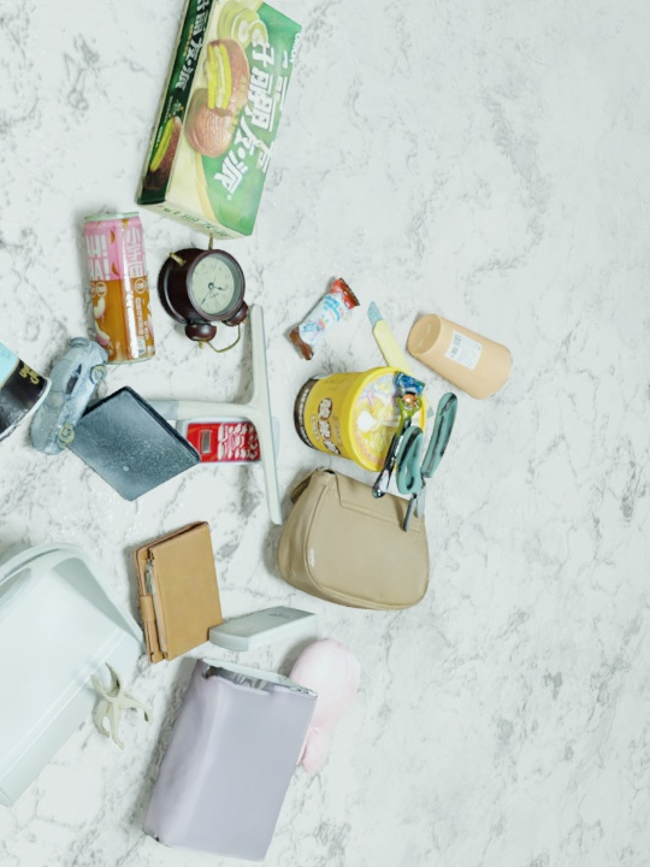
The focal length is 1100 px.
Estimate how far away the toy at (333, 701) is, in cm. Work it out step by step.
Edge pixels: (353, 653), (300, 765)
True size ~ 14.8 cm
Apparent size = sqrt((353 - 300)**2 + (765 - 653)**2) = 124 px
Distance from the camera = focal length * true size / apparent size = 1100 * 14.8 / 124 = 131.3 cm
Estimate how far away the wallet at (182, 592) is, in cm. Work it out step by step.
Edge pixels: (170, 532), (187, 653)
True size ~ 13.2 cm
Apparent size = sqrt((187 - 170)**2 + (653 - 532)**2) = 122 px
Distance from the camera = focal length * true size / apparent size = 1100 * 13.2 / 122 = 119.0 cm
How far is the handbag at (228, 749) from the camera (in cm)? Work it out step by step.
Edge pixels: (259, 677), (200, 851)
True size ~ 20.2 cm
Apparent size = sqrt((259 - 200)**2 + (851 - 677)**2) = 184 px
Distance from the camera = focal length * true size / apparent size = 1100 * 20.2 / 184 = 120.8 cm
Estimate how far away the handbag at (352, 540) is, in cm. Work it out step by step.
Edge pixels: (276, 544), (428, 543)
True size ~ 17.9 cm
Apparent size = sqrt((428 - 276)**2 + (544 - 543)**2) = 152 px
Distance from the camera = focal length * true size / apparent size = 1100 * 17.9 / 152 = 129.5 cm
